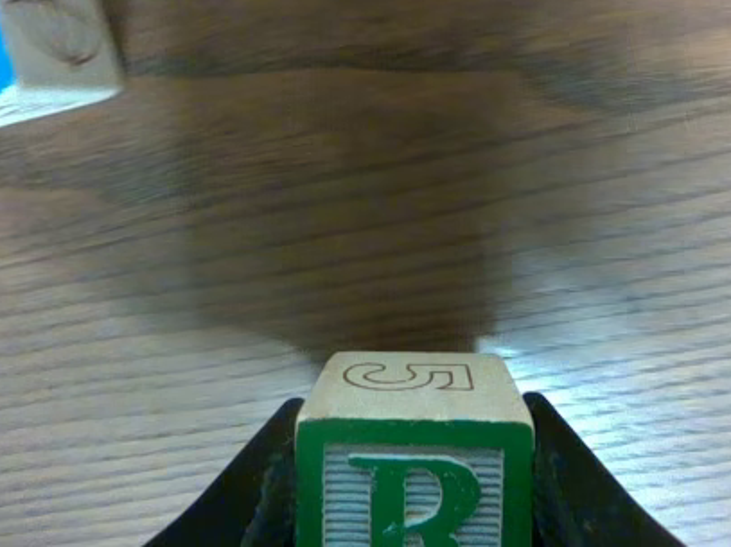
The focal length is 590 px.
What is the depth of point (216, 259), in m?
0.11
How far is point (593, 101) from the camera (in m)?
0.10
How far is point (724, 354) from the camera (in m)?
0.12
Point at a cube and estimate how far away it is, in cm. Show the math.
Location: (415, 422)
Opposite edges: (297, 449), (532, 449)
Apparent size = 532 − 297 = 235 px
Actual size ≈ 2.9 cm
Depth = focal length × actual size ÷ apparent size = 590 × 2.9 ÷ 235 = 7.3 cm
